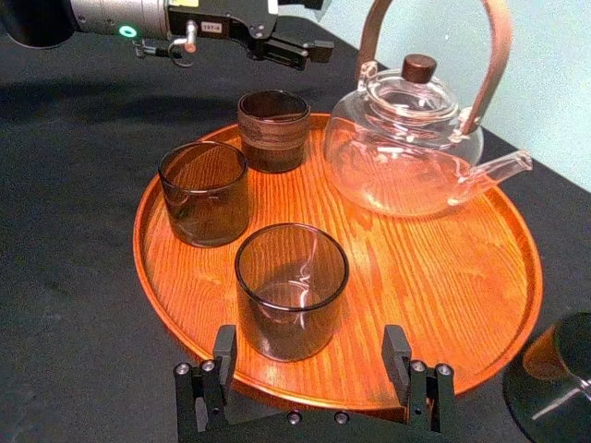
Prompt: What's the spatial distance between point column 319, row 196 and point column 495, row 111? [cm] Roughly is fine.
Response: 29 cm

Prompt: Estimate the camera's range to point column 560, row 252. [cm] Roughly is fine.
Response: 32 cm

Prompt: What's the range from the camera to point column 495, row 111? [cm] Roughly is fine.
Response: 47 cm

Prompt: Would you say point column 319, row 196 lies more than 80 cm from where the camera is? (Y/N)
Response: N

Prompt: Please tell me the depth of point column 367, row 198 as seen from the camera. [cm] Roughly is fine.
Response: 32 cm

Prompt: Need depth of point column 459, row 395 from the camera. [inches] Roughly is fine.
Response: 8 in

